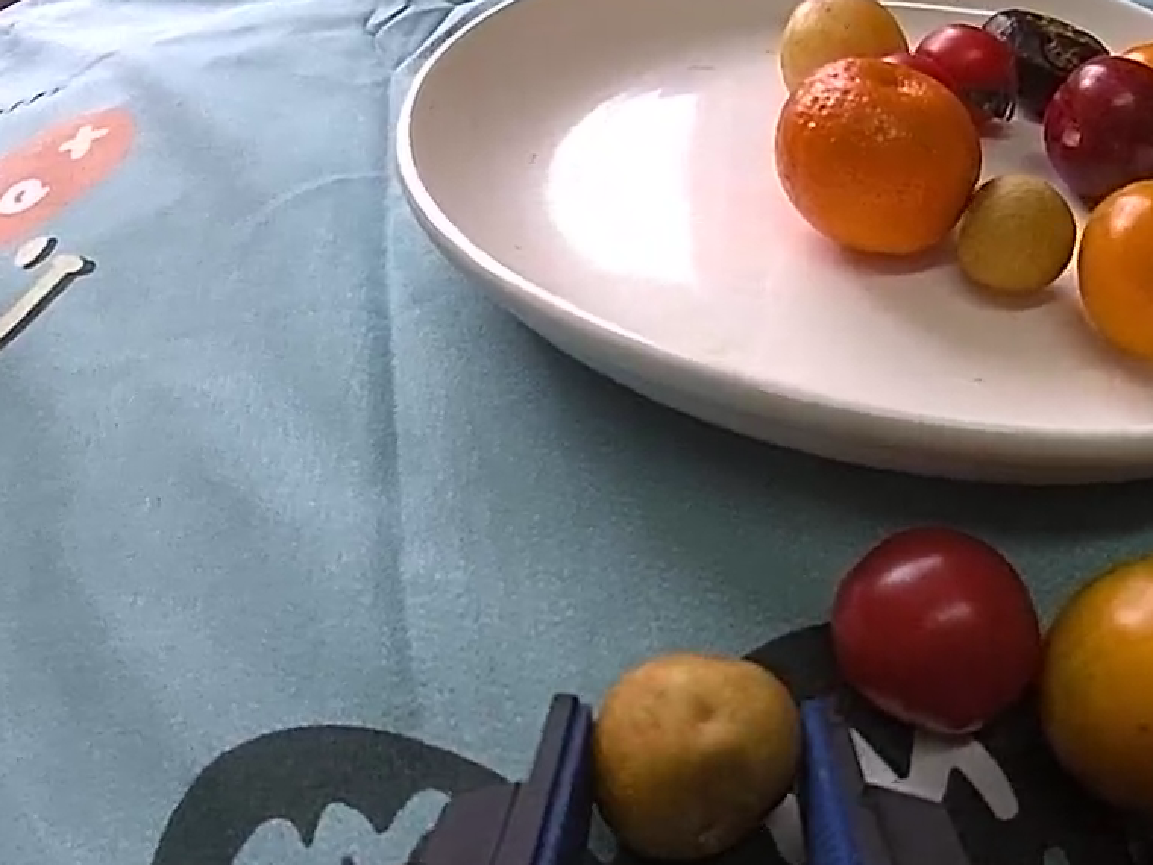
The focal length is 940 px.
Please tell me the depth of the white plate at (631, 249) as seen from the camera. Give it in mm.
Roughly 205 mm from the viewpoint.
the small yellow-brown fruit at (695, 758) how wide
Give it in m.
Somewhere near 0.025 m.
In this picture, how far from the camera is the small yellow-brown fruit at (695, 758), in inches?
Close to 4.2 in.
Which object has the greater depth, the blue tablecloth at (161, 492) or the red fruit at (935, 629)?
The blue tablecloth.
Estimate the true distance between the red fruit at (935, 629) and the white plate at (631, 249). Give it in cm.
Best guess: 11.9 cm.
